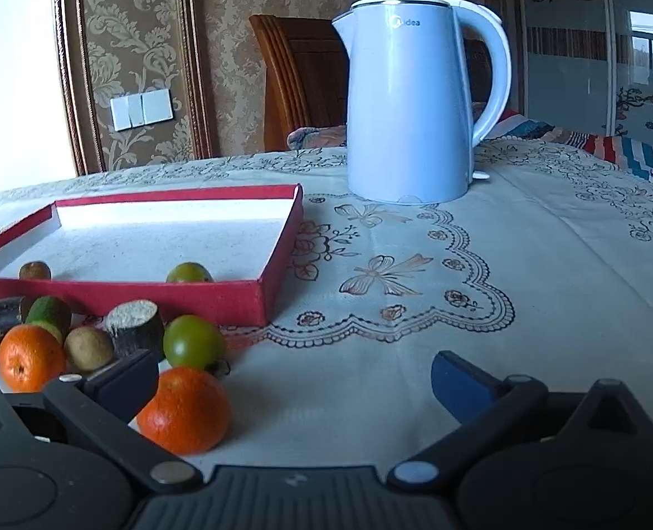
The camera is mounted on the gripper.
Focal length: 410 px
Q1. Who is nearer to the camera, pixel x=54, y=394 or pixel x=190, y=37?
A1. Pixel x=54, y=394.

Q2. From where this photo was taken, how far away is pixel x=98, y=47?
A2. Roughly 84.7 centimetres from the viewpoint.

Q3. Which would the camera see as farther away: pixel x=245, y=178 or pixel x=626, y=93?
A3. My answer is pixel x=626, y=93.

